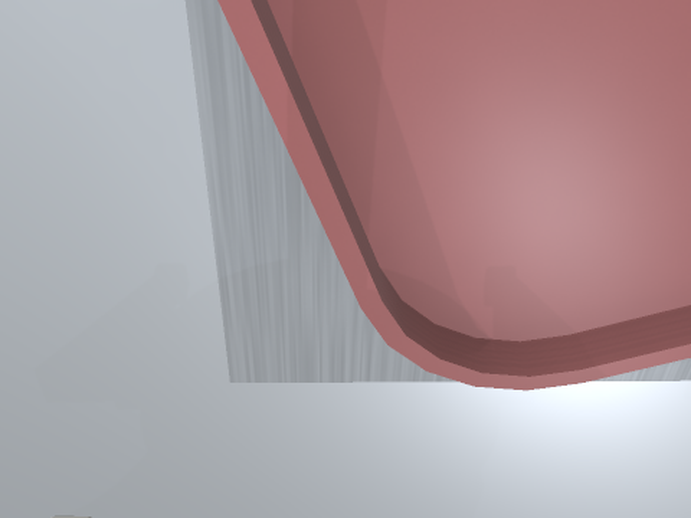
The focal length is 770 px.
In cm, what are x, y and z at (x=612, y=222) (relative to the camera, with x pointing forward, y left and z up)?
(20.2, -7.1, 1.0)

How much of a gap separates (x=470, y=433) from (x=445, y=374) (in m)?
0.06

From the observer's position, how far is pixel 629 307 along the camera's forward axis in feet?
0.73

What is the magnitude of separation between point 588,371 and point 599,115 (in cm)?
7.7

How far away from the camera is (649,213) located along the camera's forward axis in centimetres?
20.0

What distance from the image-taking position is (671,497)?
0.960 feet

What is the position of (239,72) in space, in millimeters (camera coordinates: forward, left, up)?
(176, 24, 43)

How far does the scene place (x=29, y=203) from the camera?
0.20 metres

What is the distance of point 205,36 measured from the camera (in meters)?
0.17

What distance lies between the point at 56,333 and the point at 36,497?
89 millimetres

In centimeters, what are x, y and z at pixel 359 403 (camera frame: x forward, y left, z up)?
(25.3, -0.5, -4.8)

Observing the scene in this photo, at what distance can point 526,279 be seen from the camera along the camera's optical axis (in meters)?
0.21

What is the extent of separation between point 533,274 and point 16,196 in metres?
0.14

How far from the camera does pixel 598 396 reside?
253mm

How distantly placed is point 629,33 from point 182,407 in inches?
6.85

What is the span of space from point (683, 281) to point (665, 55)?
0.238 feet

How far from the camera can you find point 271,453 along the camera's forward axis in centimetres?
27.0

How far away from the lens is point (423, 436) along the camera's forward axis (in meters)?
0.27
